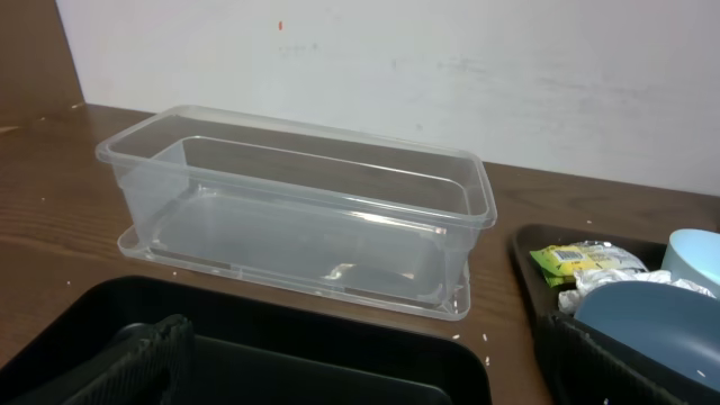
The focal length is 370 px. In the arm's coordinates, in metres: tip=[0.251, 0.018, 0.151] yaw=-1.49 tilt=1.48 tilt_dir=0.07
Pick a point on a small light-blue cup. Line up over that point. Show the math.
Small light-blue cup: at (691, 260)
Going straight down, the gripper lands: below the picture
Offset right in the picture ≈ 0.327 m
Offset up in the picture ≈ 0.202 m
Picture right, in the arm's axes = (cos(yaw), sin(yaw)) = (cos(-1.49), sin(-1.49)) = (0.081, -0.997)
Picture up, in the arm's axes = (-sin(yaw), cos(yaw)) = (0.997, 0.081)
Move = offset right × picture right + offset up × picture up = 0.327 × (0.081, -0.997) + 0.202 × (0.997, 0.081) = (0.228, -0.310) m
Goal = tip + move = (0.251, 0.018) + (0.228, -0.310) = (0.479, -0.292) m
Distance to move = √(0.228² + (-0.310)²) = 0.385 m
Lined up to begin with (within 0.02 m)? 0.385 ≥ 0.02, so no
